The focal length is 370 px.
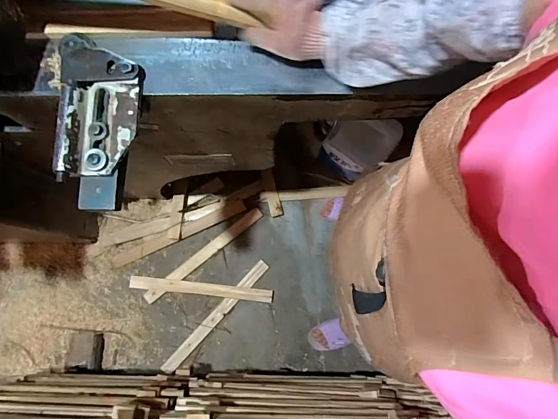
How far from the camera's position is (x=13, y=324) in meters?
1.258

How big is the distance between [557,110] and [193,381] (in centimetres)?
98.3

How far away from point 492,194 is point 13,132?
0.836 m

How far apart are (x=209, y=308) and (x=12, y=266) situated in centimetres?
71.2

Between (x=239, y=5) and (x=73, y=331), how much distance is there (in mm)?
1205

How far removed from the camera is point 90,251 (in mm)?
1318

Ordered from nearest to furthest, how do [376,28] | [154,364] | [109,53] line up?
[376,28] < [109,53] < [154,364]

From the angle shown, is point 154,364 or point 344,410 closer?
point 344,410

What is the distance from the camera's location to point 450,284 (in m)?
0.238

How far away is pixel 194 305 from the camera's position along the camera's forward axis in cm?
127.6

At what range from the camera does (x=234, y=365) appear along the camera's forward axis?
1.245 m

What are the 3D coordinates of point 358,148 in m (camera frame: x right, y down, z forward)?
(0.250, -0.189, 1.143)

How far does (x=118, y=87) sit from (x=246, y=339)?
955 mm

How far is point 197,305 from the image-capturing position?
4.184 ft

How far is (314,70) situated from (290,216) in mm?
801

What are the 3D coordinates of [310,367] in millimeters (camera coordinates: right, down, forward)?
(107, 533, 1234)

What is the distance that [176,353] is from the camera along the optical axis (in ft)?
4.083

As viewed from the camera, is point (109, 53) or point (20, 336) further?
point (20, 336)

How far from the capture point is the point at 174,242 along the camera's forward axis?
4.317ft

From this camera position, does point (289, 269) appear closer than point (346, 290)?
No

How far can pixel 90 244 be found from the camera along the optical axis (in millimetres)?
1314

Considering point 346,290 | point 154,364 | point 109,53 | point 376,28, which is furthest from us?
point 154,364

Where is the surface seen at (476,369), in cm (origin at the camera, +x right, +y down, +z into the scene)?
(11.3, 9.2, 21.0)
